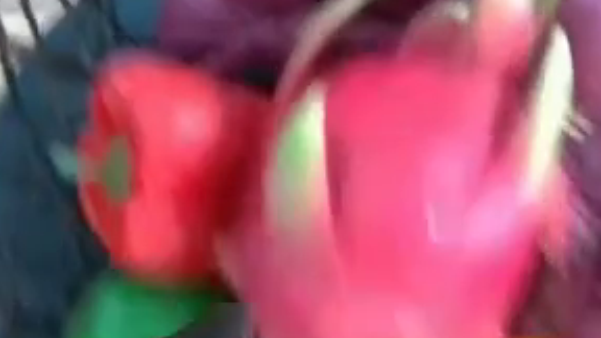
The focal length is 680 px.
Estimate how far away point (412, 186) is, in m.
0.164
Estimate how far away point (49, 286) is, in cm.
28.3
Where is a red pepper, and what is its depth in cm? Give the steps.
Pixel: (165, 147)
Edge pixels: (124, 270), (190, 68)
Apparent span = sqrt((190 - 124)^2 + (270 - 68)^2) = 213 px
Physical span: about 6.8 cm
Depth = focal length * physical span / apparent span = 680 * 6.8 / 213 = 21.7 cm
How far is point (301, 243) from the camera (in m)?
0.162
